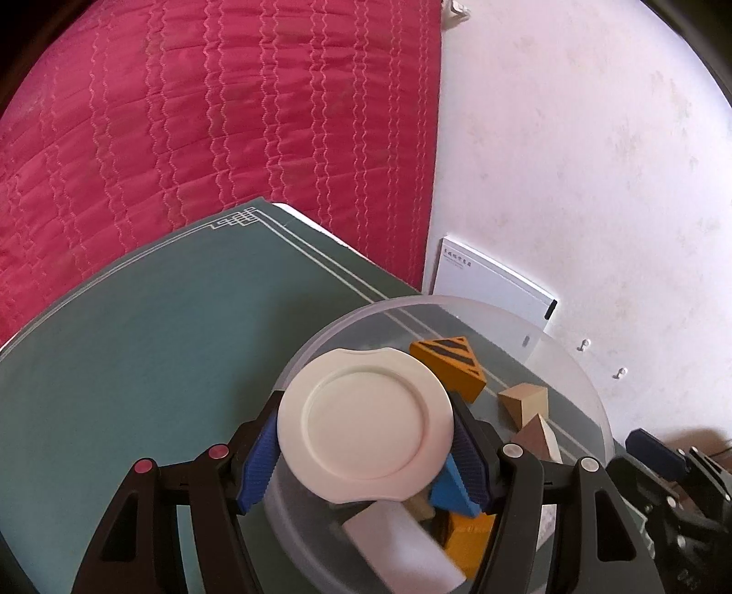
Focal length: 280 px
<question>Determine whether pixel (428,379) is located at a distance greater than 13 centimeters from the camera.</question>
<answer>No</answer>
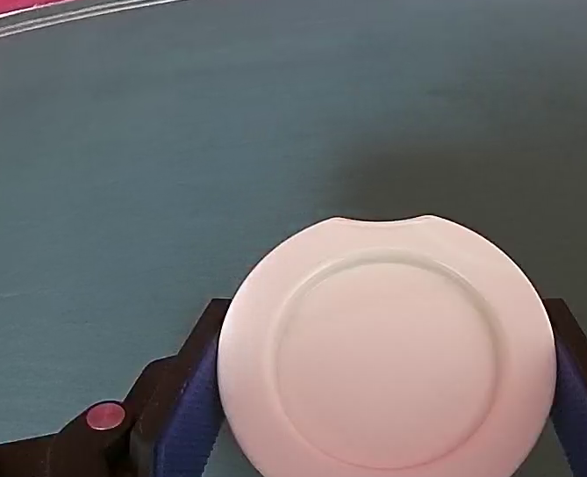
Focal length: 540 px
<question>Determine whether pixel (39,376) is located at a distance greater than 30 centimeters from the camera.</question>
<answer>No</answer>
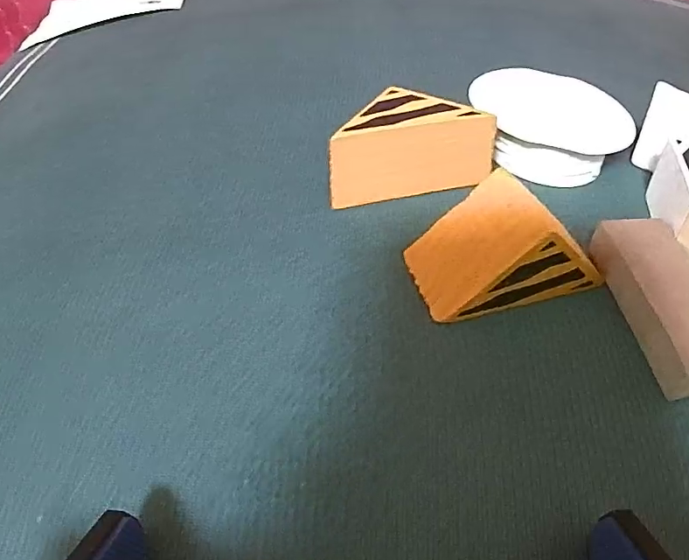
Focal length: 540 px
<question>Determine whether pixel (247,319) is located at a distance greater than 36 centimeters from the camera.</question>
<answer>No</answer>
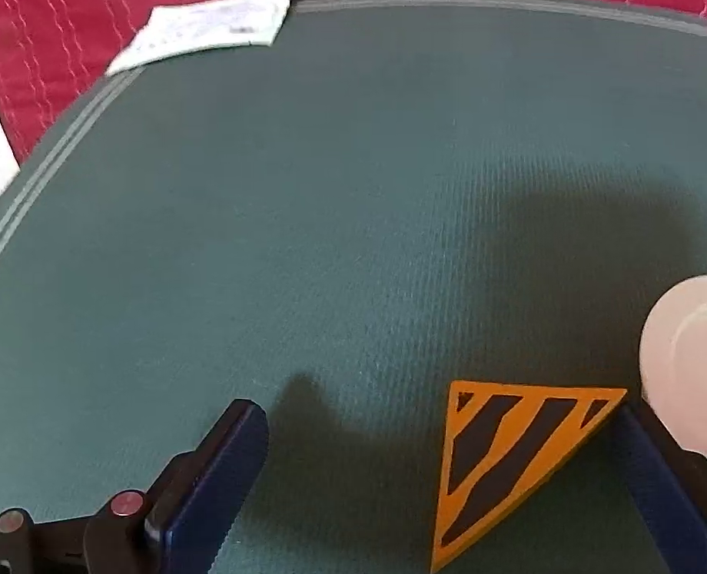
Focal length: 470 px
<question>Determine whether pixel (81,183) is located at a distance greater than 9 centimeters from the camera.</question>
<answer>Yes</answer>
